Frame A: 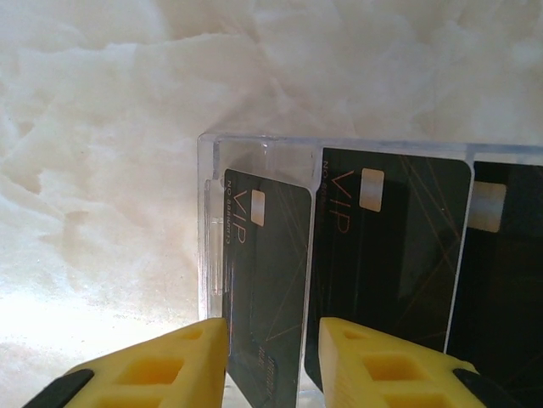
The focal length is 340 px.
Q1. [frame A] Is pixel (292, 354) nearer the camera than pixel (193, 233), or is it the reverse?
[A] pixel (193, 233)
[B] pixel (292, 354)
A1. [B] pixel (292, 354)

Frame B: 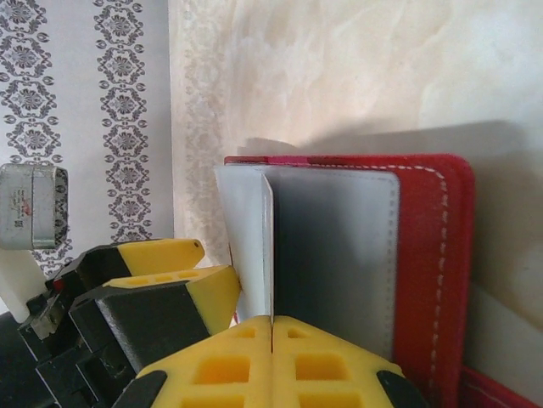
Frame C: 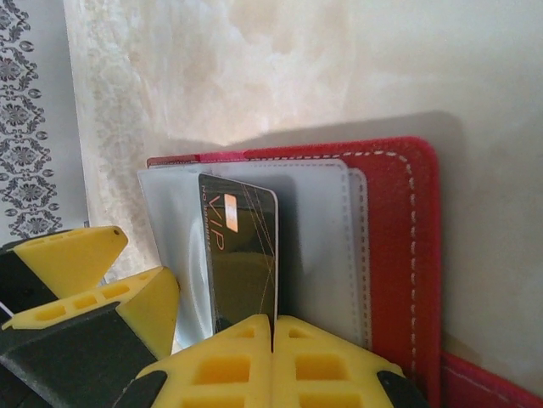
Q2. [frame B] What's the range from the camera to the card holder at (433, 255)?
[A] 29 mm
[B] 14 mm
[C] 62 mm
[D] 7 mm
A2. [C] 62 mm

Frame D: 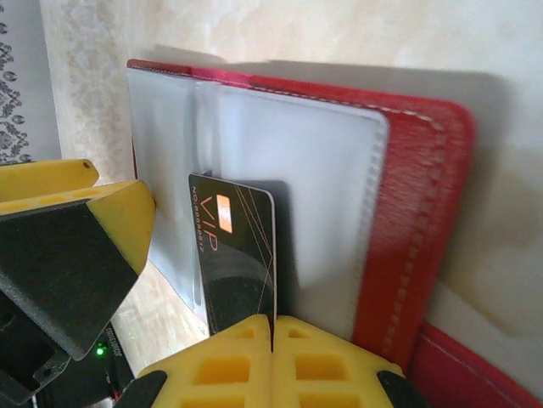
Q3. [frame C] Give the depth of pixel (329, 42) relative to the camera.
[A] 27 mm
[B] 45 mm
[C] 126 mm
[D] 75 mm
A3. [D] 75 mm

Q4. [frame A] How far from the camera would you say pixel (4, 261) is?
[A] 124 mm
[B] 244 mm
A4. [A] 124 mm

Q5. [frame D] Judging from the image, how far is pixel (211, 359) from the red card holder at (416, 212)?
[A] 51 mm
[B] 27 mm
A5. [A] 51 mm

